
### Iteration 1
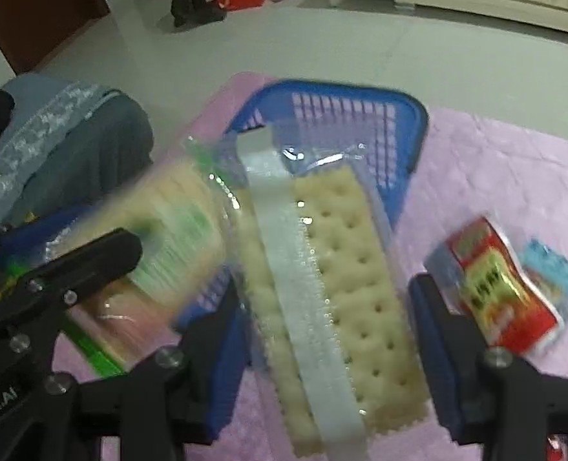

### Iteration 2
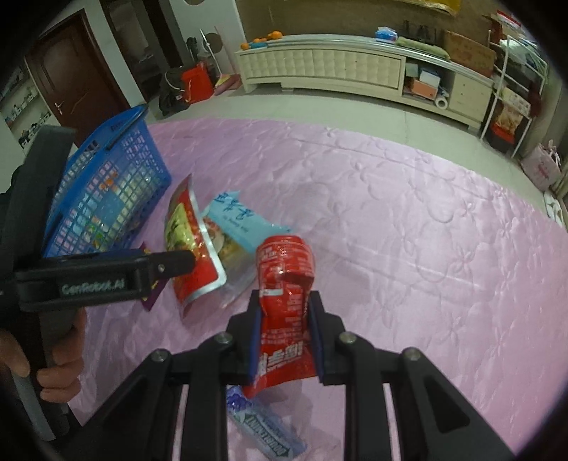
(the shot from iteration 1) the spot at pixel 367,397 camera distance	0.100m
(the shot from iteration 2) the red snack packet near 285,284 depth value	0.112m
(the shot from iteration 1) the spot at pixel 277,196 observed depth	0.117m
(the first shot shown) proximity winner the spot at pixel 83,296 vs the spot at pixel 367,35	the spot at pixel 83,296
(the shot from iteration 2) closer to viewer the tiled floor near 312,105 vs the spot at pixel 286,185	the spot at pixel 286,185
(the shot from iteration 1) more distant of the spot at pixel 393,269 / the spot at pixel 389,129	the spot at pixel 389,129
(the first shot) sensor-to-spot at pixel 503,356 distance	0.074m
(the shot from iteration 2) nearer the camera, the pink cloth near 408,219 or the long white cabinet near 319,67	the pink cloth
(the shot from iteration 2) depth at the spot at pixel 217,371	0.060m
